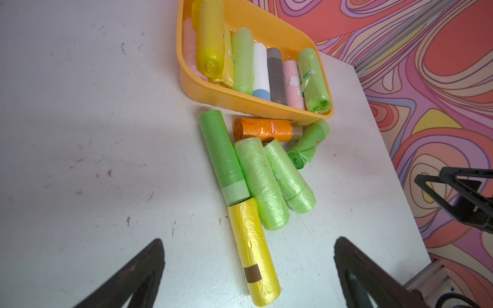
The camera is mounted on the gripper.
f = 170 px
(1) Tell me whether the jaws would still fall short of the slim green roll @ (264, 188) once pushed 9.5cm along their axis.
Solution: yes
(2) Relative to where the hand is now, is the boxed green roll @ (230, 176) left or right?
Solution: left
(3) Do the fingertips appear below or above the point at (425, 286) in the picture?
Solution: above
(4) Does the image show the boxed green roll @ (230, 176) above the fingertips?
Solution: yes
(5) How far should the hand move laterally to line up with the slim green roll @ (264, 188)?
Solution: right: 2.8cm
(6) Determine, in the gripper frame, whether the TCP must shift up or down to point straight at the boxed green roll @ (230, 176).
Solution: down
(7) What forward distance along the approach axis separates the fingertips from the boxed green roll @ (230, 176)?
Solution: 15.9cm
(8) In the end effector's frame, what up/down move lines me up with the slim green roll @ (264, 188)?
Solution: down: 8.6cm
